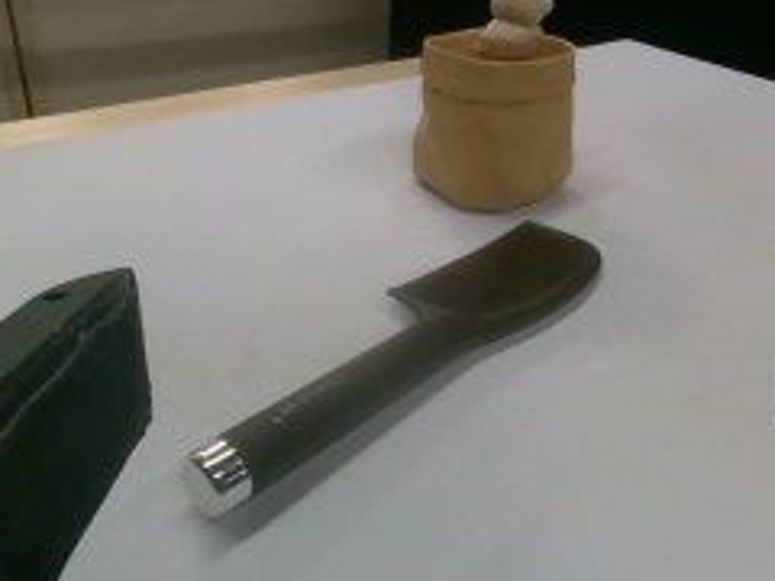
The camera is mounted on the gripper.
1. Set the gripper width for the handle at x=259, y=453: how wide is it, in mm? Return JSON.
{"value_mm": 18}
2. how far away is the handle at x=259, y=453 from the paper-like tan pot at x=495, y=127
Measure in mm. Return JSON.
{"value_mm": 202}
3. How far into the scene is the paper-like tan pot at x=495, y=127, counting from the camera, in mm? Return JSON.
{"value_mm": 330}
